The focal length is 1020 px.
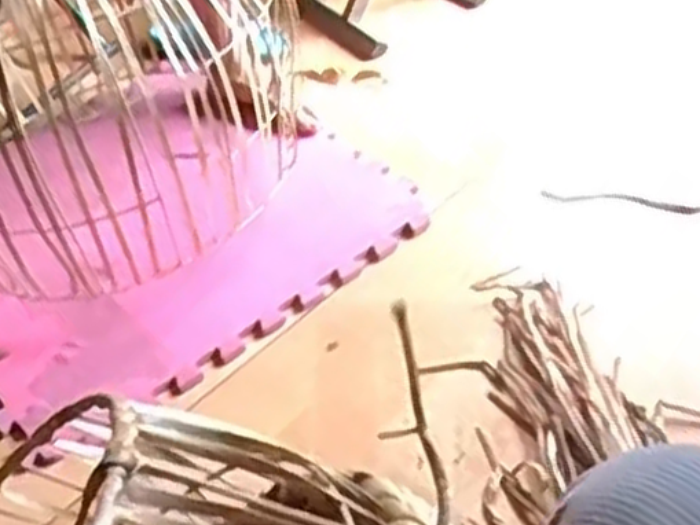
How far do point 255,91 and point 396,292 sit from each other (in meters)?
0.307

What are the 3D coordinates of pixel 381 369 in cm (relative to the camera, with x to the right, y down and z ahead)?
(3.7, 12.4, 118.3)

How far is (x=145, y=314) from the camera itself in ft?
4.133

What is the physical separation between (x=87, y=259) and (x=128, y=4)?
0.298m

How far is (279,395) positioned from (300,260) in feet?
0.610

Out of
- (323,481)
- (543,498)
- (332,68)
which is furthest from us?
(332,68)

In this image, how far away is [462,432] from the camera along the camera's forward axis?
3.608 ft

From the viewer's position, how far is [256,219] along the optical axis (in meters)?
1.290

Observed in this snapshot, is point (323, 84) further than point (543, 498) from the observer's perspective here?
Yes

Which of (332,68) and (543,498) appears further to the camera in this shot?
(332,68)

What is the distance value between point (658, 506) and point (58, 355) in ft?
2.985

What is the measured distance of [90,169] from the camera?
1083 millimetres

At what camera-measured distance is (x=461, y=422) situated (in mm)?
1117

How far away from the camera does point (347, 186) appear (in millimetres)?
1355

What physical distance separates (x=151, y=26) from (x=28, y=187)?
0.711 ft

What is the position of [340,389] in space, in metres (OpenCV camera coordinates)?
(-0.011, 0.148, 1.188)

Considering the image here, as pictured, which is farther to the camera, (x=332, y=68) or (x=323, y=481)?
(x=332, y=68)

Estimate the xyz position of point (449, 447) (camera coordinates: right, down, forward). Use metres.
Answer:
(0.106, 0.198, 1.089)

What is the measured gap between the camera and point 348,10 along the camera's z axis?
1.711 m

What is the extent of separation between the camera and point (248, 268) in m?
1.276

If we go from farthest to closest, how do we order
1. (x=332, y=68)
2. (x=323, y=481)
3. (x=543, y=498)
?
(x=332, y=68) → (x=543, y=498) → (x=323, y=481)

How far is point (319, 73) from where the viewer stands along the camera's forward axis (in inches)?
62.94

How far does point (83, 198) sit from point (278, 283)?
0.279 metres
